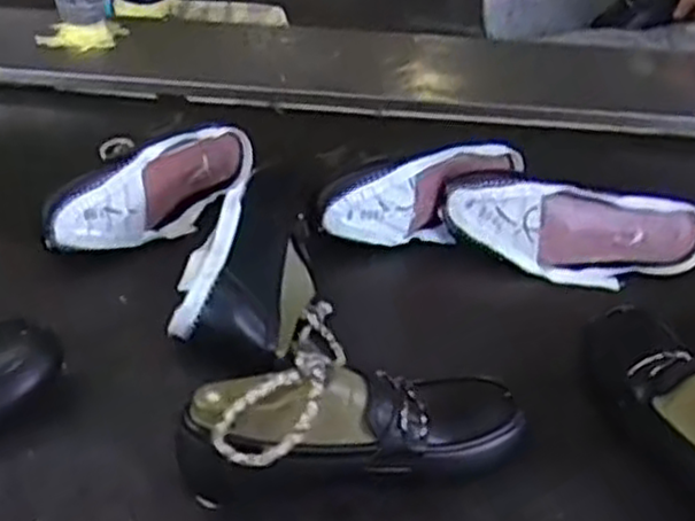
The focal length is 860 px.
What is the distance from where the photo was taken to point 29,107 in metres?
0.994

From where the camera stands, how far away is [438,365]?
2.507 ft

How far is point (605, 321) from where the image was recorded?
66.9cm

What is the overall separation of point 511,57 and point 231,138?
719mm

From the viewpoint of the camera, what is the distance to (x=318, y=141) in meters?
0.989

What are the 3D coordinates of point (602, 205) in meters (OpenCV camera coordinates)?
(0.232, -0.050, 0.800)

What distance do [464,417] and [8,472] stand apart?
0.310 m

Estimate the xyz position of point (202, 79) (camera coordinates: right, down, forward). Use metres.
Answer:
(-0.178, -0.222, 1.052)

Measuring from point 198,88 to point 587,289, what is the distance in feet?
1.716

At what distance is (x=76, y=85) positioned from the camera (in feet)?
3.403

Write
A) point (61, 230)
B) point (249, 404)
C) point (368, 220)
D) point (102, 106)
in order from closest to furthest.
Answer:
1. point (249, 404)
2. point (61, 230)
3. point (368, 220)
4. point (102, 106)

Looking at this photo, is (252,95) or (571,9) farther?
(571,9)

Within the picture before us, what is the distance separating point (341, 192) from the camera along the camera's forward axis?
795mm

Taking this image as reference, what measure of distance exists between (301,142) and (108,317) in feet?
1.232

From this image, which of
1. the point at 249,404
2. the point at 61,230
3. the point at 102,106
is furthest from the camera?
the point at 102,106

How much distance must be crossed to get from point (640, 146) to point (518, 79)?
43.6cm

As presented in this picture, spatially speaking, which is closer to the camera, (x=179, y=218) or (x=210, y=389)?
(x=210, y=389)

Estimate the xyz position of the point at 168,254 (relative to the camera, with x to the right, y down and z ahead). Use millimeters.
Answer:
(-162, -6, 776)

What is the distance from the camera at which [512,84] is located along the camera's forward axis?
146.0 cm

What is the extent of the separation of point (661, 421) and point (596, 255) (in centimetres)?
26.0

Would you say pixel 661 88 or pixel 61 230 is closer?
pixel 61 230

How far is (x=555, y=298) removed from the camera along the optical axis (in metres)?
0.785

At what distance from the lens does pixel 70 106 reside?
1.012 metres
